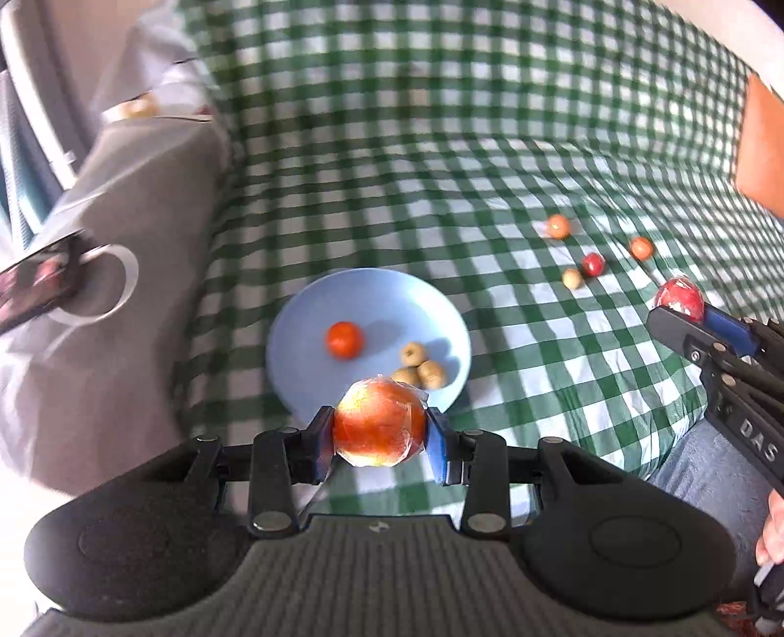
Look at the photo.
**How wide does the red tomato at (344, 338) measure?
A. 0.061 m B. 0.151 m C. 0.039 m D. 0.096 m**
C

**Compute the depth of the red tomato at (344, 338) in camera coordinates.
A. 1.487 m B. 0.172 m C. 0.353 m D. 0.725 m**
C

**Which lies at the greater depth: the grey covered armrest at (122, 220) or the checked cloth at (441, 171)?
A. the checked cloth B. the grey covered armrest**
A

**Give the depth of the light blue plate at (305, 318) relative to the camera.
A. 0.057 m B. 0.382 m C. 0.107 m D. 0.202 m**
B

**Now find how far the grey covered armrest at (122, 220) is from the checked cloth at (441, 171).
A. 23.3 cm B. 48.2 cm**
B

